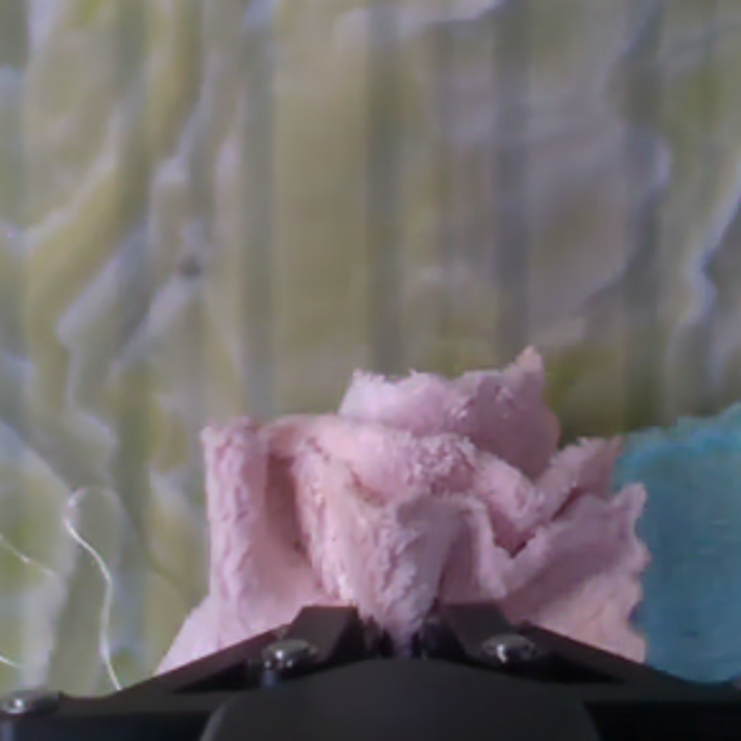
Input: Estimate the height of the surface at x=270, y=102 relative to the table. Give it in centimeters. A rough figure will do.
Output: 0
